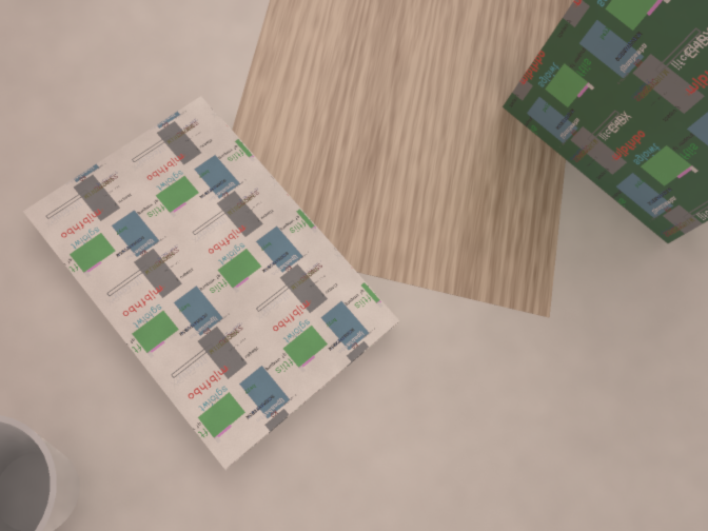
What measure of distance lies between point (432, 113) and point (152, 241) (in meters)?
0.236

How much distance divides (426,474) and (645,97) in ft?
0.919

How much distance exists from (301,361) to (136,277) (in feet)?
0.398

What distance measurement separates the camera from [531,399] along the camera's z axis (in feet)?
1.541

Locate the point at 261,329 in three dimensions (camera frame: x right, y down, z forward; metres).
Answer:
(-0.060, 0.042, 0.437)

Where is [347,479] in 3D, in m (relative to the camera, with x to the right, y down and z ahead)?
(-0.005, 0.138, 0.434)

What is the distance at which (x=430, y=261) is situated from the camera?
489 millimetres

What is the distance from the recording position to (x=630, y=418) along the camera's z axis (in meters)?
0.476

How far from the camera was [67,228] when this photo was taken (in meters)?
0.438

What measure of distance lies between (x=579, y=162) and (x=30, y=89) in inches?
16.33

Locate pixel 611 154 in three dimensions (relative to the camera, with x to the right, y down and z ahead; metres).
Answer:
(0.185, -0.080, 0.495)

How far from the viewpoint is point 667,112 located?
436 mm

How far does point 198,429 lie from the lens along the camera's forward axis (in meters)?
0.412

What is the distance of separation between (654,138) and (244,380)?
0.313 meters

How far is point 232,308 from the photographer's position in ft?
1.438

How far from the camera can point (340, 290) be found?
45.4cm

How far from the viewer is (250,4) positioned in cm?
53.6
